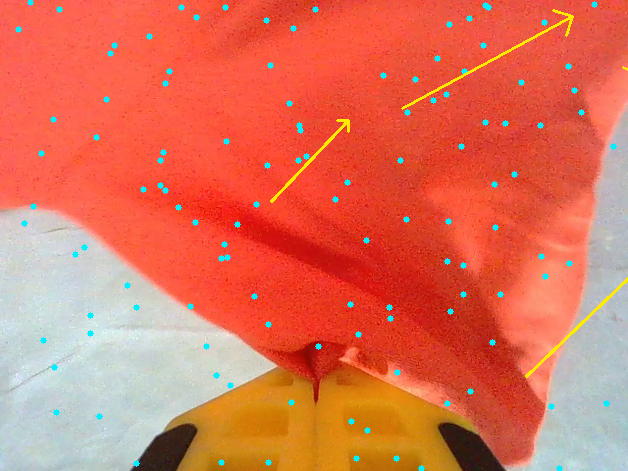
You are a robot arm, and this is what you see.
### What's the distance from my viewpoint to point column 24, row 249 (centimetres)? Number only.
13.6

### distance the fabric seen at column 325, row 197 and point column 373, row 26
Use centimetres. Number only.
4.2

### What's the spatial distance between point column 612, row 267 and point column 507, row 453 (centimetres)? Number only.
6.0

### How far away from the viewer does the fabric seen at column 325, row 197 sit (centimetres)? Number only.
10.2

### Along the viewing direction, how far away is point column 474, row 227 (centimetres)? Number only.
9.6

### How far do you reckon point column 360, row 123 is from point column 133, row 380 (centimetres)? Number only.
12.5

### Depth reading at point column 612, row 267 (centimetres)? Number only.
9.4

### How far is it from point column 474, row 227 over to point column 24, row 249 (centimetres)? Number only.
14.9

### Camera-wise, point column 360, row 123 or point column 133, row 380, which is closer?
point column 360, row 123

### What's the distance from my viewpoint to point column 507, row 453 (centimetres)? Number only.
11.0

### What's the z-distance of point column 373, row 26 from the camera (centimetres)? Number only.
8.8

